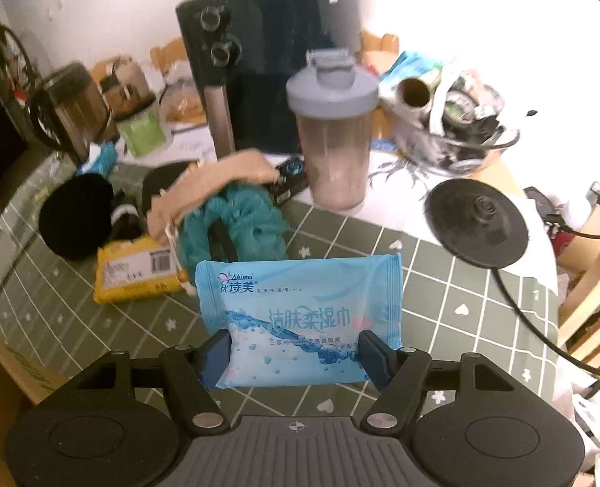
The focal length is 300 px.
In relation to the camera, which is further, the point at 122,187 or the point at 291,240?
the point at 122,187

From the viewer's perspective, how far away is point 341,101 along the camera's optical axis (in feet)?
0.753

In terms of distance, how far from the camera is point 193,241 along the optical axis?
0.240 meters

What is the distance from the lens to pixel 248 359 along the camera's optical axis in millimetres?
142

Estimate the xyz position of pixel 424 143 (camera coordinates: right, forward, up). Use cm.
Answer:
(15.8, 34.1, 13.0)

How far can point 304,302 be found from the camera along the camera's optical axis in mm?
147

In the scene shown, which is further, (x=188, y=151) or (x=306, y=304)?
(x=188, y=151)

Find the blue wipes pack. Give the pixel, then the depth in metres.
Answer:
(300,318), 0.146 metres

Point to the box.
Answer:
(7, 370)

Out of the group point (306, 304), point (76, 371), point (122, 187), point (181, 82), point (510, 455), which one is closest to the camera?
point (510, 455)

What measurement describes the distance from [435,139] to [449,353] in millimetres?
241

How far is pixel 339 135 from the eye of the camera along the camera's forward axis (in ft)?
0.869

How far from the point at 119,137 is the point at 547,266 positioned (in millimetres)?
893

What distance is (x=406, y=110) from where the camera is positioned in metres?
0.241

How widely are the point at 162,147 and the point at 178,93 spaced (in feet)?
0.616

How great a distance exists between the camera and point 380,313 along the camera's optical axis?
0.150 metres

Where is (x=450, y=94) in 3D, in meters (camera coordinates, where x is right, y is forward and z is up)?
(0.191, 0.308, 0.193)

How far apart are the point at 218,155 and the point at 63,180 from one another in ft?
1.656

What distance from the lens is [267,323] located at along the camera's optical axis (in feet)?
0.476
